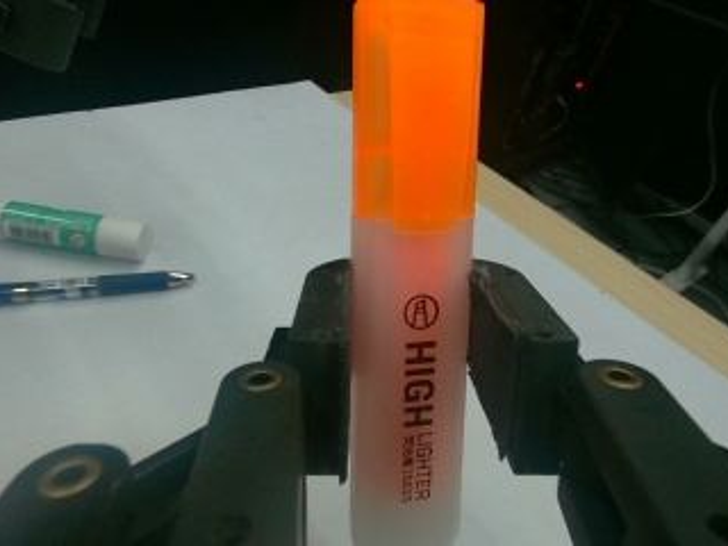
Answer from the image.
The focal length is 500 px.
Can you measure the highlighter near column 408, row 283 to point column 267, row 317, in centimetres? 23.1 centimetres
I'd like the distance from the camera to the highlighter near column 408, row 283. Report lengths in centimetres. 8.4 centimetres
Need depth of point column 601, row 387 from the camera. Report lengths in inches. 2.6 inches
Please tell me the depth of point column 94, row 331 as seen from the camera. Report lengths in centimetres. 27.4 centimetres
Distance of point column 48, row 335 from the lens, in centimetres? 26.6 centimetres
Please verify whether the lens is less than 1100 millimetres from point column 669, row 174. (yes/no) no
